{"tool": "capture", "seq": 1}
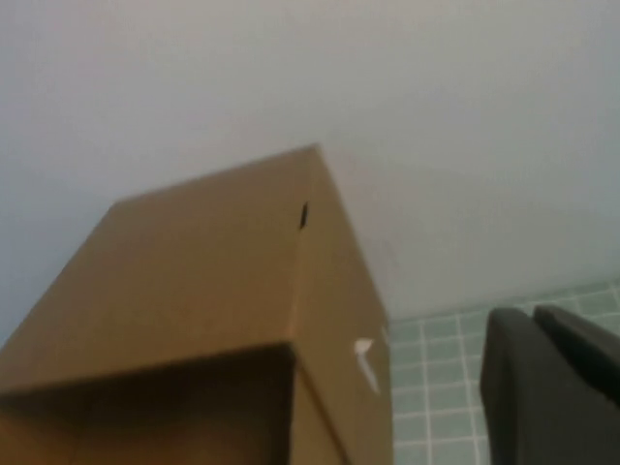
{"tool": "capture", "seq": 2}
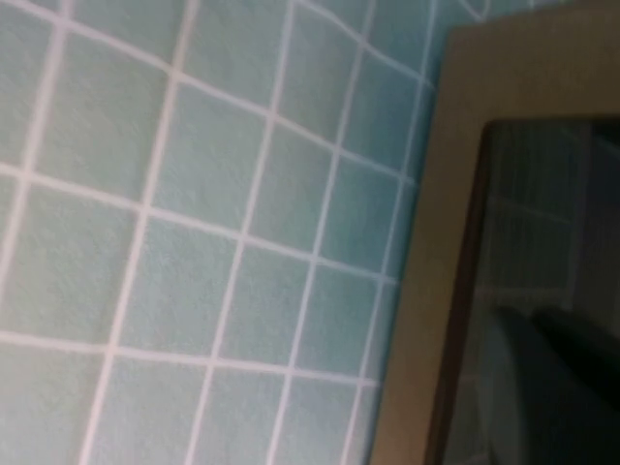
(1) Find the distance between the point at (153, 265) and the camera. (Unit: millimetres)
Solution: 216
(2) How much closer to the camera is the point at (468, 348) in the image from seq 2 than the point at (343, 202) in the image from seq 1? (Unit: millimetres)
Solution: 417
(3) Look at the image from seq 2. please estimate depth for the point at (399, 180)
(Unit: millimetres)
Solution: 303
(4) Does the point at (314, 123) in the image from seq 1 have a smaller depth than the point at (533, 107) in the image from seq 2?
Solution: no
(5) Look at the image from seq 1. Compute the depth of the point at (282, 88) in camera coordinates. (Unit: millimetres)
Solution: 605
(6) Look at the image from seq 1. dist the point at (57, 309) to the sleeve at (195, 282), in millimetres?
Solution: 141
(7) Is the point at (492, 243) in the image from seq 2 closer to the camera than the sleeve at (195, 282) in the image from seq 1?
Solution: yes
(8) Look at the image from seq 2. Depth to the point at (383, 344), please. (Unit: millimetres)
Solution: 300
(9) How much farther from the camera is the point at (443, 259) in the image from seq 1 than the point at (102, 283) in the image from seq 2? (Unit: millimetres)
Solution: 536
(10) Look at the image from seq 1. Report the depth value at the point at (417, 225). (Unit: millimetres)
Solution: 707
